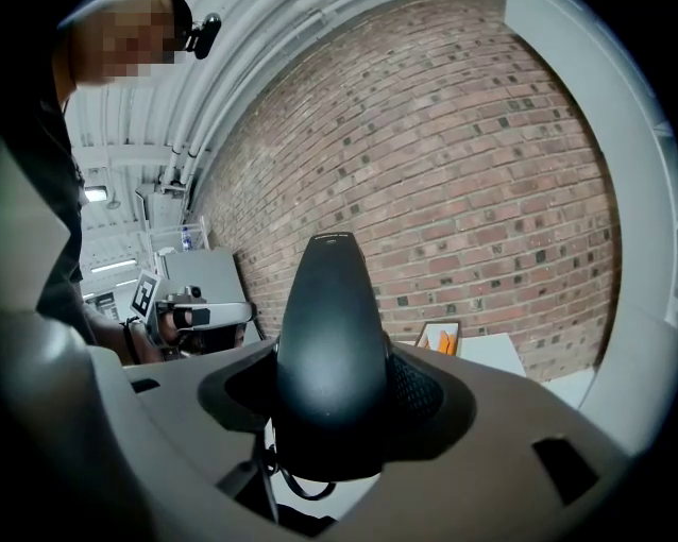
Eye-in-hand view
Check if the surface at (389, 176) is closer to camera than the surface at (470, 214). Nope
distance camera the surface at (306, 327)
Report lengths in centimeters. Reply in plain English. The distance from the camera to the surface at (306, 327) comes out to 9.6 centimeters.
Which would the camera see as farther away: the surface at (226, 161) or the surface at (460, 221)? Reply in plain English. From the camera's viewpoint, the farther of the surface at (226, 161) and the surface at (460, 221) is the surface at (226, 161).
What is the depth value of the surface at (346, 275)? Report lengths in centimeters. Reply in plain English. The surface at (346, 275) lies at roughly 11.2 centimeters from the camera.
